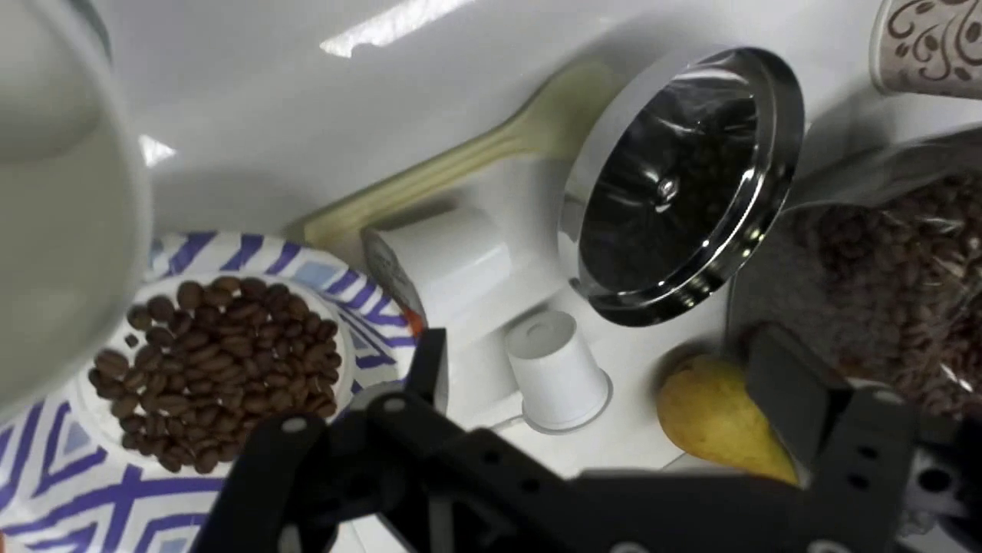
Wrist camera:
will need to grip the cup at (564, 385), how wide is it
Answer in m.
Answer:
Approx. 0.039 metres.
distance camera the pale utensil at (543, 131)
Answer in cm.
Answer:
Approx. 23.8 centimetres.
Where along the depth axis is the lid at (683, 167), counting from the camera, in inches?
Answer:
Approx. 10.4 inches.
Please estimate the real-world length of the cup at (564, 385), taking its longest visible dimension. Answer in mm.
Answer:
Approx. 61 millimetres.
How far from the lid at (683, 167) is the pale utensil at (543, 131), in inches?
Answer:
Approx. 2.9 inches.
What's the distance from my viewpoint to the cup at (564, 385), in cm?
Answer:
Approx. 27.5 centimetres.
